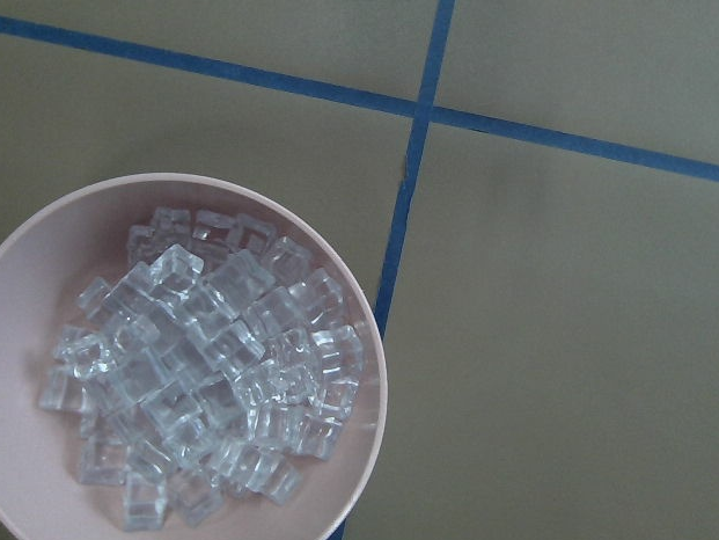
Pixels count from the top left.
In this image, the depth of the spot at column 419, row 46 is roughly 32.9cm.
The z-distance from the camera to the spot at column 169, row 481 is 29.9cm.
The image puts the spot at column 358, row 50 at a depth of 32.9cm.
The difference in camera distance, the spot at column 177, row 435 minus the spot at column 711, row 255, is -5.1cm.
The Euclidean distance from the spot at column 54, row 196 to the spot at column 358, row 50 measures 20.9cm.
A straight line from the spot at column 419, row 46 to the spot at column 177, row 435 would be 26.7cm long.
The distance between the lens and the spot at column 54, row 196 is 33.3cm.
